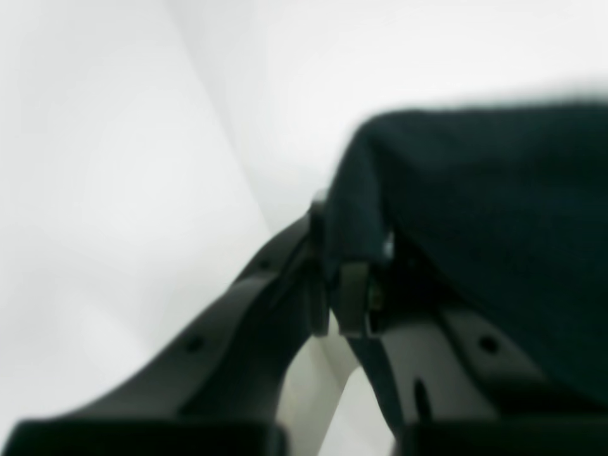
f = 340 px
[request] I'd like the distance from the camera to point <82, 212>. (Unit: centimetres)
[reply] Around 45 centimetres
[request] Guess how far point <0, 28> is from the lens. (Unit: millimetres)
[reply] Around 400 millimetres
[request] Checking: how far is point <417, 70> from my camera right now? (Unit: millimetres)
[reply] Around 447 millimetres
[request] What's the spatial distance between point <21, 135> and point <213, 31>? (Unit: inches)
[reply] Around 12 inches
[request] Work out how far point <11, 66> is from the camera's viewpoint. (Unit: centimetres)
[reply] Around 41 centimetres
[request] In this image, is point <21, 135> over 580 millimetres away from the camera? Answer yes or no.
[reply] No
